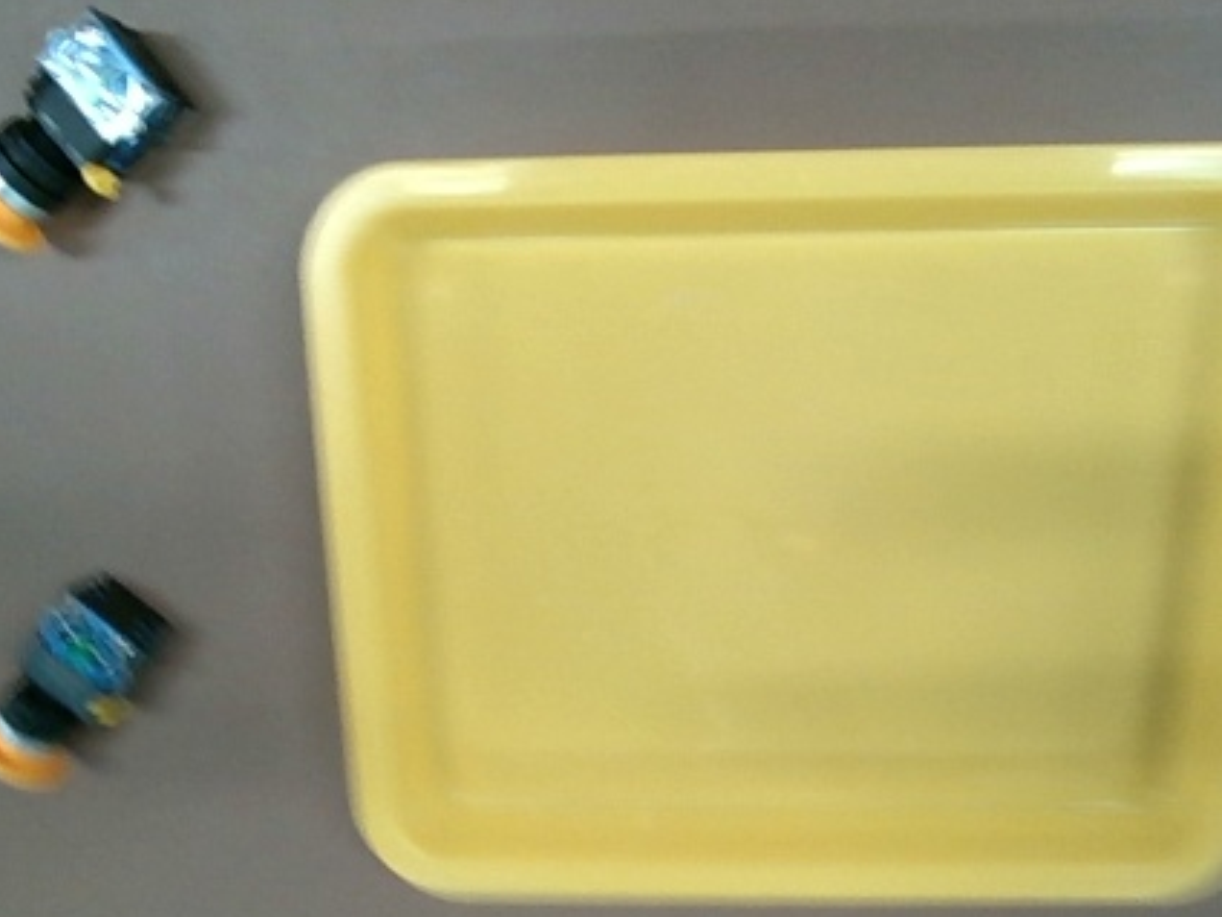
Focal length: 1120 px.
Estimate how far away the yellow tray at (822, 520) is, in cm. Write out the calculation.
True size: about 26.3 cm
Edges: (826, 154), (838, 898)
Size in pixels = sqrt((838 - 826)^2 + (898 - 154)^2) = 744 px
Depth = focal length * true size / size in pixels = 1120 * 26.3 / 744 = 39.6 cm
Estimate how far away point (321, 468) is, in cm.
41.3
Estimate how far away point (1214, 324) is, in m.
0.38
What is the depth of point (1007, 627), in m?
0.42
